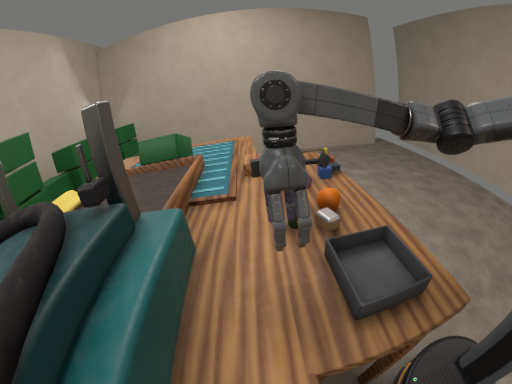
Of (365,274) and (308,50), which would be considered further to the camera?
(308,50)

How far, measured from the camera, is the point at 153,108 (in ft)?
13.315

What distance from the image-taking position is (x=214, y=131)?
4.428 metres

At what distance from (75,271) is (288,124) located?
41.3 centimetres

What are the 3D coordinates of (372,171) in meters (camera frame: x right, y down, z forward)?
(1.967, -0.346, 3.127)

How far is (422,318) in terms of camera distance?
0.284 m

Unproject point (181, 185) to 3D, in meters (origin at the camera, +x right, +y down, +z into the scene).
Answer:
(-0.310, -0.027, 0.829)

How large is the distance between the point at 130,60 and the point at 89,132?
4.931m

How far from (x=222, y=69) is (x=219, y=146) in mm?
3014

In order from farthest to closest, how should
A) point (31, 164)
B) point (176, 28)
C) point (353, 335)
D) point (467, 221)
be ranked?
point (176, 28)
point (467, 221)
point (31, 164)
point (353, 335)

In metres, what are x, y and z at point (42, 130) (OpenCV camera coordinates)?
(-3.587, -1.033, 2.055)

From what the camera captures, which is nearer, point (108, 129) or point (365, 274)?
point (108, 129)

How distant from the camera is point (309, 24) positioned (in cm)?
347.8

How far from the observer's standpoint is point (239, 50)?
145.60 inches

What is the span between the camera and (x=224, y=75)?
12.850 ft

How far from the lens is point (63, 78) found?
2362 mm

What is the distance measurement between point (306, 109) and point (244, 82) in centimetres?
426.8

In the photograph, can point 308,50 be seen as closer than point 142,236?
No

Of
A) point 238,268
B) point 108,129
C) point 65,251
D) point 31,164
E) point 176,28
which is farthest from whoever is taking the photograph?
point 176,28

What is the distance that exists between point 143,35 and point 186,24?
103.8cm

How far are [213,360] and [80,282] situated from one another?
0.274 m

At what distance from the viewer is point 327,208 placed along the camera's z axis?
2.137ft

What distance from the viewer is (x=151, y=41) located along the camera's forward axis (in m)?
3.372
